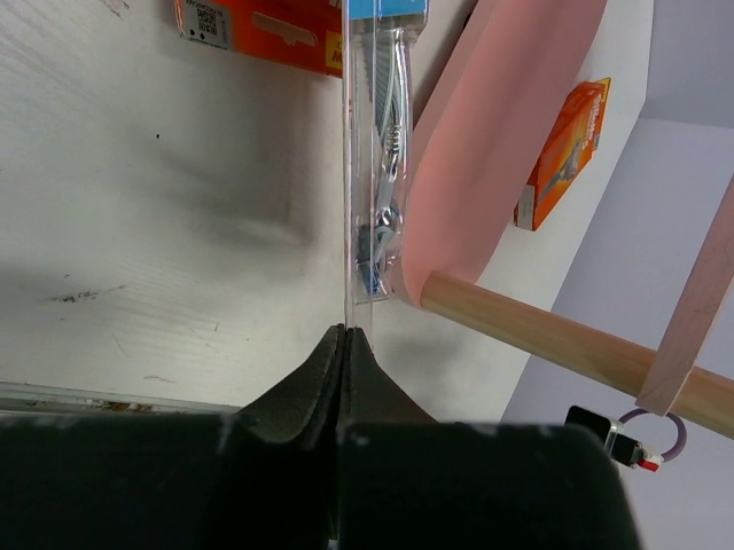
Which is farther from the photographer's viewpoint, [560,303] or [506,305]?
[560,303]

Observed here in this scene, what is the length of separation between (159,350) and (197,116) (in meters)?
0.108

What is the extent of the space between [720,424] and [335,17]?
284 millimetres

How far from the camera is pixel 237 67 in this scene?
192mm

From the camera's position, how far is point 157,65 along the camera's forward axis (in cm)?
16.7

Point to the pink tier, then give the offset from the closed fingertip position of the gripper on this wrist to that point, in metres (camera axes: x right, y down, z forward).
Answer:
(481,171), offset (0.095, -0.101, 0.198)

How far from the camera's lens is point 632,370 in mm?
255

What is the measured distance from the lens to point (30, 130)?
0.144 metres

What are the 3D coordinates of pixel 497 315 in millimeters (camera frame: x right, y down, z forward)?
(90, 24, 307)

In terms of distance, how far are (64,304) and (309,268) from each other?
132 mm

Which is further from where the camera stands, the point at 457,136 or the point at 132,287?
the point at 457,136

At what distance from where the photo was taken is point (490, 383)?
27.27 inches

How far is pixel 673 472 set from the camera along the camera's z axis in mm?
723

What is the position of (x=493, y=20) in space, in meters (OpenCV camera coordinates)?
(0.083, -0.167, 0.286)

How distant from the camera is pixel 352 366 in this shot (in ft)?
0.339

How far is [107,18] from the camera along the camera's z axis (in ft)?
0.488

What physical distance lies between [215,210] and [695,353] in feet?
0.772

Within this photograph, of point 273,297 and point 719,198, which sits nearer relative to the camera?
point 273,297
